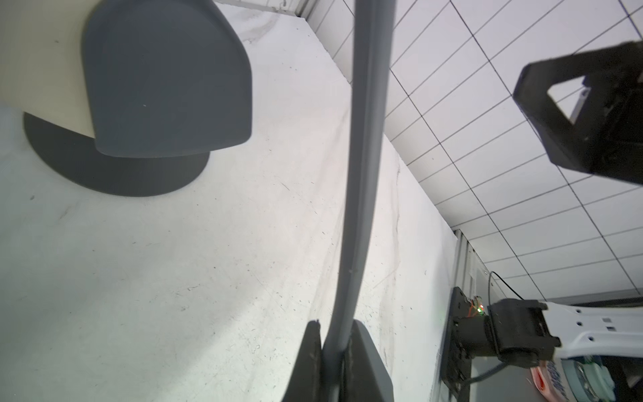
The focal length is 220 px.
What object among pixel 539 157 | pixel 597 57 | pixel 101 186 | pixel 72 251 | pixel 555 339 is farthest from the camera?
pixel 539 157

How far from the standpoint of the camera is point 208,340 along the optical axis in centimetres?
20.4

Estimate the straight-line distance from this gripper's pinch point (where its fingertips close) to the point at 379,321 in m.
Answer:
0.280

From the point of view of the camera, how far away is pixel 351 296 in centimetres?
6.6

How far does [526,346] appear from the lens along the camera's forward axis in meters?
0.327

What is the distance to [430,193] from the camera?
2.099ft

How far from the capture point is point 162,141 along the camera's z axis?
15.2 cm

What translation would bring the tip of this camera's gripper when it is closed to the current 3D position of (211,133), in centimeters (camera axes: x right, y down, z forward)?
(-9.2, -9.9, 7.6)

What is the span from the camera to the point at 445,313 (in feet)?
1.485

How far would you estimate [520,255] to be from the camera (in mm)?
581

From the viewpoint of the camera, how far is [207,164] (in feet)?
0.876

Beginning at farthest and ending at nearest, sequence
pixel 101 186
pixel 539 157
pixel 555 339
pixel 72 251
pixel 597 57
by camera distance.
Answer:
pixel 539 157, pixel 555 339, pixel 101 186, pixel 72 251, pixel 597 57

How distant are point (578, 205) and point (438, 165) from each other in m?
0.287

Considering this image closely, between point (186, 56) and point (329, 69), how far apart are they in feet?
1.578

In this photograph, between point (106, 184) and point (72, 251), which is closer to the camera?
point (72, 251)

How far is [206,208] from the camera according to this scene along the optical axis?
0.247 metres

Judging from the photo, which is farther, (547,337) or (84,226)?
(547,337)

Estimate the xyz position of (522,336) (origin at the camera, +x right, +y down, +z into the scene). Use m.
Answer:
(0.283, 0.189, 0.337)

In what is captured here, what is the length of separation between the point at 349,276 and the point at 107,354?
0.214 metres

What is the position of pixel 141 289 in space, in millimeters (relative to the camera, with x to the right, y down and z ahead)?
(-161, 69, 189)

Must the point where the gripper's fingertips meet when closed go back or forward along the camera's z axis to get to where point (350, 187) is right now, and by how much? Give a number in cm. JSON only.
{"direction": "back", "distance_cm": 3.8}

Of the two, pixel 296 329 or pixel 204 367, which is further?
pixel 296 329

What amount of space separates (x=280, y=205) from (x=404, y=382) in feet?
0.967

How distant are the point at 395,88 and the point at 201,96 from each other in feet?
1.736

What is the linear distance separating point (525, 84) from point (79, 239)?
31.2 centimetres

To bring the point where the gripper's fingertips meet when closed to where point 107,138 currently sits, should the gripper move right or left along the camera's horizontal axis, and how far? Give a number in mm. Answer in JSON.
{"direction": "left", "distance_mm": 134}

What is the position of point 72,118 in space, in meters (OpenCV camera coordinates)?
(-0.141, -0.042, 0.123)
